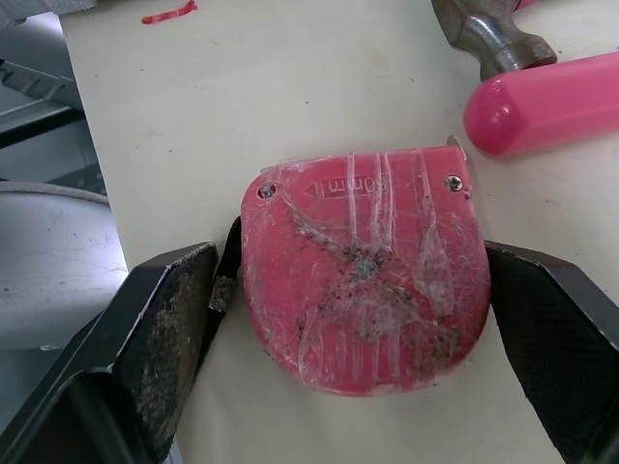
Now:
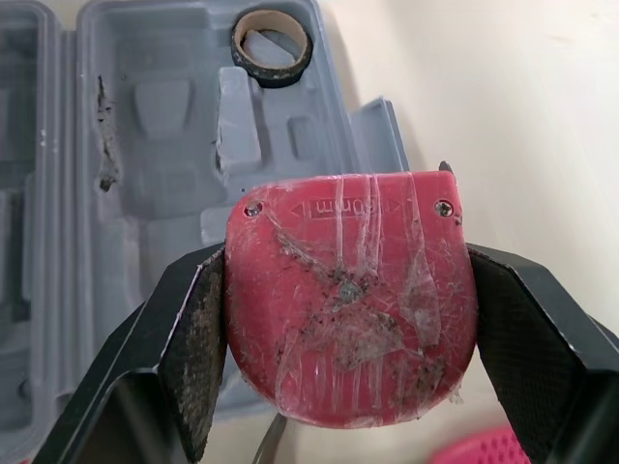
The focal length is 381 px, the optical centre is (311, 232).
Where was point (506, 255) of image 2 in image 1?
on the gripper
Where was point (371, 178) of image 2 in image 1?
moved
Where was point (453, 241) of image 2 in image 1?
moved
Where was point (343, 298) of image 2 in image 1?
moved
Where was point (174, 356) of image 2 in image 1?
on the gripper
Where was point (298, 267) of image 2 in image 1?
moved
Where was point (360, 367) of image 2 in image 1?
moved
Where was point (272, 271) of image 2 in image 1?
moved
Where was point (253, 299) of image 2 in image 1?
moved
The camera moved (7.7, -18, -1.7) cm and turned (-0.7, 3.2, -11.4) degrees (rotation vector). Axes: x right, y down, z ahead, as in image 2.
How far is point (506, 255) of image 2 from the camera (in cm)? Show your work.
Same point in image 1: it moves with the camera, so can't triangulate
Depth: about 8.5 cm
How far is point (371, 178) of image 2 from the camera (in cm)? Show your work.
Same point in image 1: it moved, so can't triangulate
Depth: about 9.3 cm
